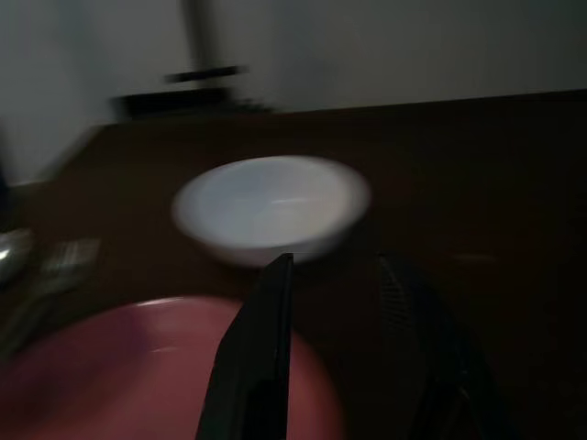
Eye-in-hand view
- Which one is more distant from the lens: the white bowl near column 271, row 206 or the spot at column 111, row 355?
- The white bowl near column 271, row 206
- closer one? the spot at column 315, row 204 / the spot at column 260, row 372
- The spot at column 260, row 372
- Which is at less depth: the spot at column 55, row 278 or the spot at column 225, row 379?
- The spot at column 225, row 379
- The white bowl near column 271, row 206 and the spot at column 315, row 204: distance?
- 47 mm
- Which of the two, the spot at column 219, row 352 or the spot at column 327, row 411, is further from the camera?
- The spot at column 327, row 411
